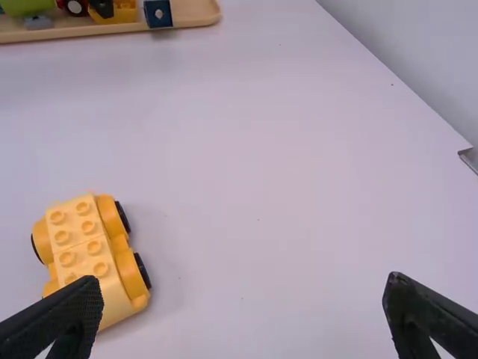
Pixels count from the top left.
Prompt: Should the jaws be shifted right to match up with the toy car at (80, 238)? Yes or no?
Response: no

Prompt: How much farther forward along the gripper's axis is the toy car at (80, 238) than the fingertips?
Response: roughly 3.2 in

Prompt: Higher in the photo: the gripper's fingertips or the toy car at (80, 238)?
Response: the toy car at (80, 238)

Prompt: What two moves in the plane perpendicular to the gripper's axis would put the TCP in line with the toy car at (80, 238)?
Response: left 4.1 in; down 1.6 in

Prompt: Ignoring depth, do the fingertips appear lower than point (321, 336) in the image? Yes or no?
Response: no

